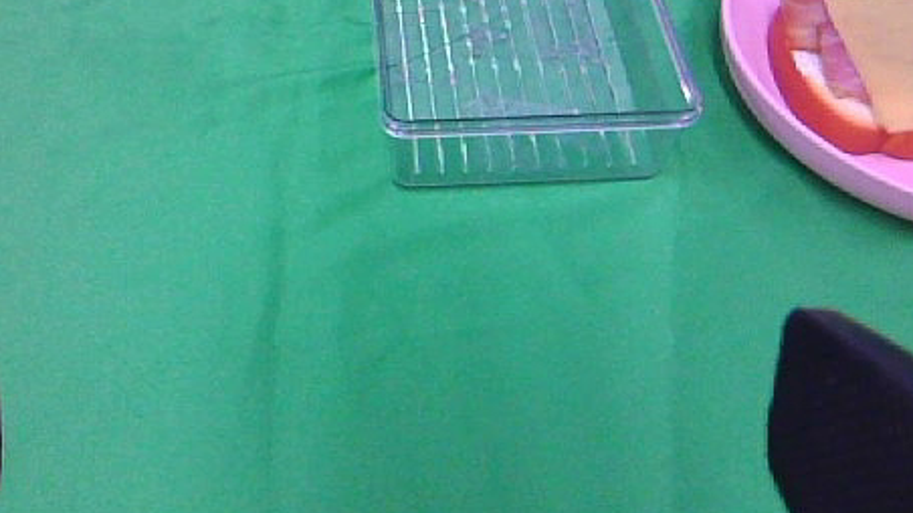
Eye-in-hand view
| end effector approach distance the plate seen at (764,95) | 31.7 centimetres. |
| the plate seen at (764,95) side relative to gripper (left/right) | Right. |
